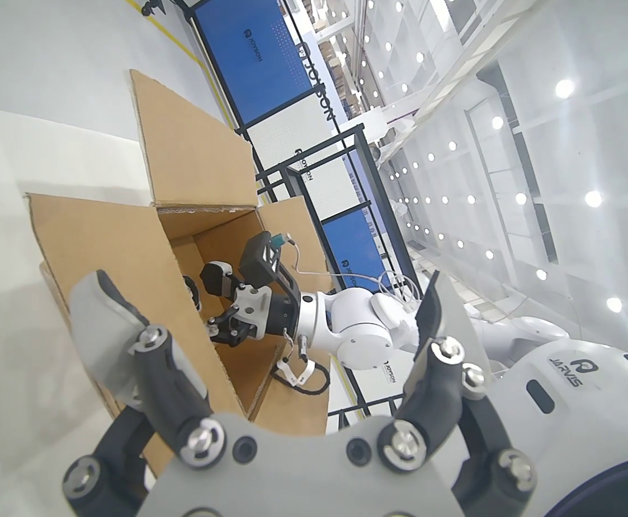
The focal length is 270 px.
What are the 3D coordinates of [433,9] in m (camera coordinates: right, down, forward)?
(1.915, -3.988, 4.135)

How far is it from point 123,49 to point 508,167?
5.621 metres

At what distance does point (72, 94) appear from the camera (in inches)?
43.85

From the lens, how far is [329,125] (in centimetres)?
303.2

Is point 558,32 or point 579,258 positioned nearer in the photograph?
point 558,32

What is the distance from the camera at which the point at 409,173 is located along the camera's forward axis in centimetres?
670.5

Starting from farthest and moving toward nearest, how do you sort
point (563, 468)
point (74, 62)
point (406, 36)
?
point (406, 36), point (74, 62), point (563, 468)

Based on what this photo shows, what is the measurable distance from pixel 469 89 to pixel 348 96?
235.2 cm

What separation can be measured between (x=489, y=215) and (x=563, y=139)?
6.137 ft

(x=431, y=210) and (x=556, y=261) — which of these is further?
(x=431, y=210)

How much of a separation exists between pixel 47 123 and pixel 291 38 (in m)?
3.331

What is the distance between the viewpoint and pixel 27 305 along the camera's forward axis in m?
0.231

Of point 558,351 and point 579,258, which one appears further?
point 579,258

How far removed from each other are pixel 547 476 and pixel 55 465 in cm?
57.4

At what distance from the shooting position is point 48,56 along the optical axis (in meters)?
1.036

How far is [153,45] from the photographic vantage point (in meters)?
1.977

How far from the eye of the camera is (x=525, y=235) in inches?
193.94

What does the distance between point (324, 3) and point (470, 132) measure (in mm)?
3614

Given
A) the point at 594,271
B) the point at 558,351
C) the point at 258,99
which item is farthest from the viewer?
the point at 594,271

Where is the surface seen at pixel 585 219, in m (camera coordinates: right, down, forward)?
(4.053, -0.590, 3.893)

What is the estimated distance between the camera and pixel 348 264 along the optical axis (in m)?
3.354

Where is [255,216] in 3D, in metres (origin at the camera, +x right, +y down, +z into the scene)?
(-0.116, -0.082, 0.525)

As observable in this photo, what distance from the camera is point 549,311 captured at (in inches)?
190.14
